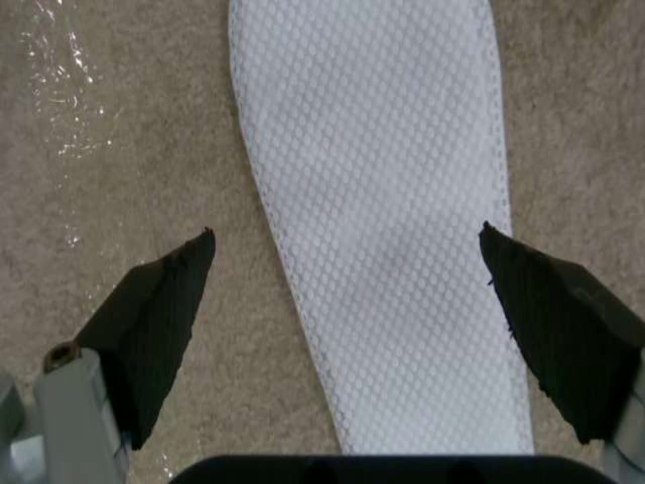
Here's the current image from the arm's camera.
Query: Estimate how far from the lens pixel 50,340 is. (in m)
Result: around 0.158 m
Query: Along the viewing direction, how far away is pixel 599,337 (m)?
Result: around 0.075 m
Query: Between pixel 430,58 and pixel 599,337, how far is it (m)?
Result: around 0.105 m
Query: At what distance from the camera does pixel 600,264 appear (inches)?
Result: around 6.2 in
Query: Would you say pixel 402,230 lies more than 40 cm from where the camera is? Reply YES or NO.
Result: NO
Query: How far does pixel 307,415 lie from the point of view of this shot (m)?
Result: around 0.163 m
